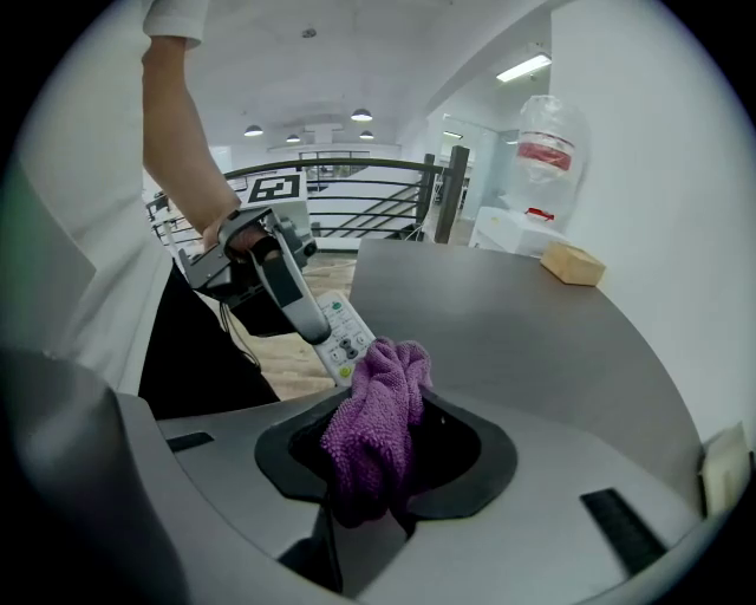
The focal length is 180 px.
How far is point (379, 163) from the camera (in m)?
1.541
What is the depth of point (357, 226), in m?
2.543
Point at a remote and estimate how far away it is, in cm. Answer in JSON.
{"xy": [340, 332], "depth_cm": 14.9}
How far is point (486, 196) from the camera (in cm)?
324.5
